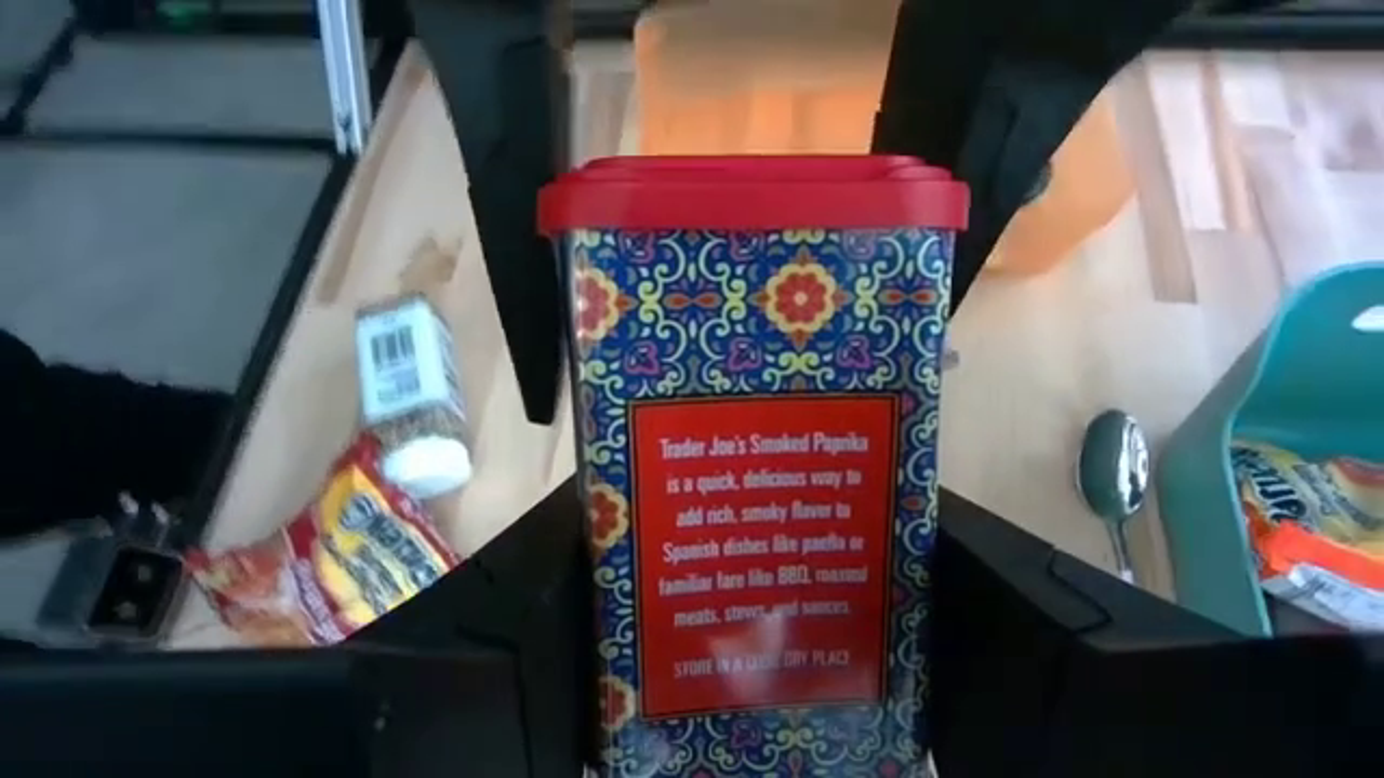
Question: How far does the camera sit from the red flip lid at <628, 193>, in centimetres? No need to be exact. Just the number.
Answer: 7

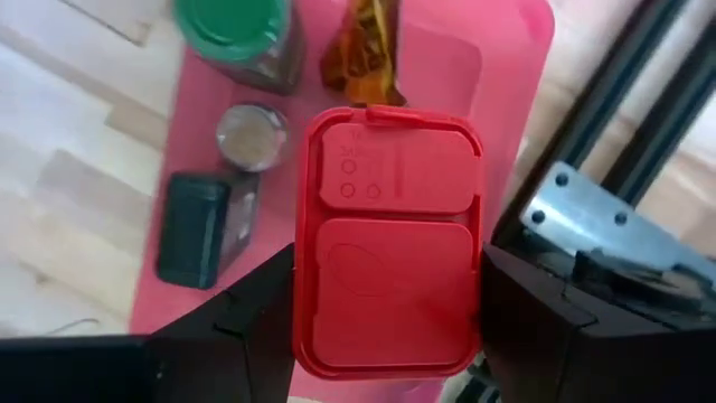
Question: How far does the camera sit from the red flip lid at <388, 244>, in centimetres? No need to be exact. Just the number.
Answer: 8

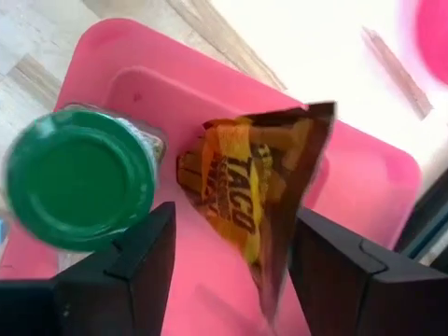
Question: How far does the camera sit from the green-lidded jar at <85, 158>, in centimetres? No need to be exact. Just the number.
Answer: 9

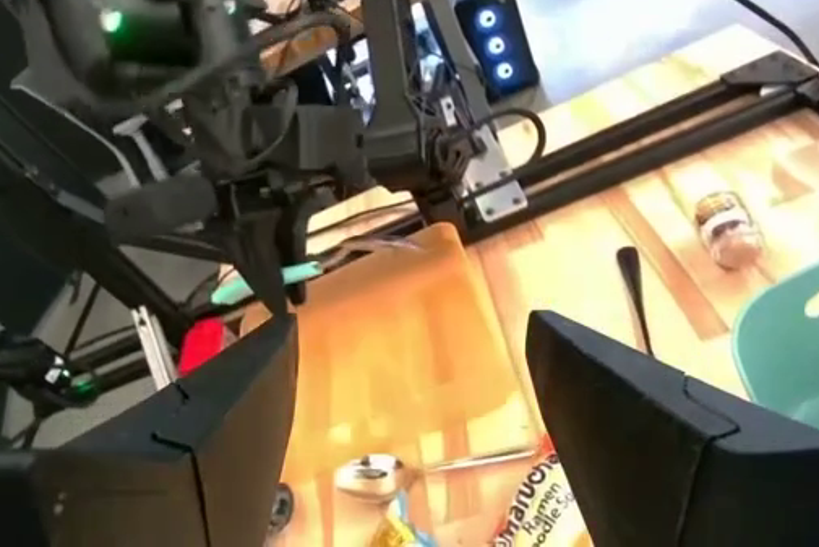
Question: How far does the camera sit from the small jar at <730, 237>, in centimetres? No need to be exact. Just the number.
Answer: 42

